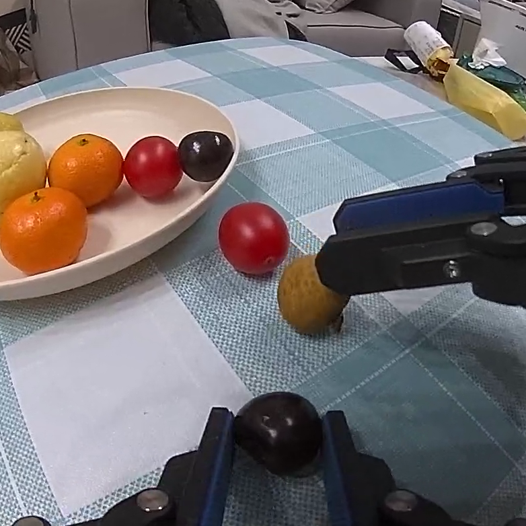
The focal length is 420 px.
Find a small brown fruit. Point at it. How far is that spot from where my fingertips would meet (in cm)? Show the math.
Where the fingertips would meet: pixel (275, 422), depth: about 13.1 cm
Small brown fruit: pixel (308, 303), depth: about 14.2 cm
Forward = object depth - fingertip depth = 14.2 - 13.1 = 1.1 cm
Right of the fingertips: about 1.1 cm
Down from the fingertips: about -3.8 cm
Total distance = sqrt(forward^2 + right^2 + down^2) = sqrt(1.1^2 + 1.1^2 + (-3.8)^2) = 4.1 cm
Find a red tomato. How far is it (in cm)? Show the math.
Location: (252, 233)
Edges: (254, 202), (254, 274)
Span in pixels = 274 - 202 = 72 px
True span: about 3.0 cm
Distance = focal length * true span / span in pixels = 420 * 3.0 / 72 = 17.5 cm
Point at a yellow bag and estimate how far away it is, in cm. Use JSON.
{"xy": [476, 97], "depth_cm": 50.9}
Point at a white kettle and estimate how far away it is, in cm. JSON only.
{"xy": [521, 33], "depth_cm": 55.5}
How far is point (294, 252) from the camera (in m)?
0.19
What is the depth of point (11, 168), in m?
0.15
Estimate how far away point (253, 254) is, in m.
0.16
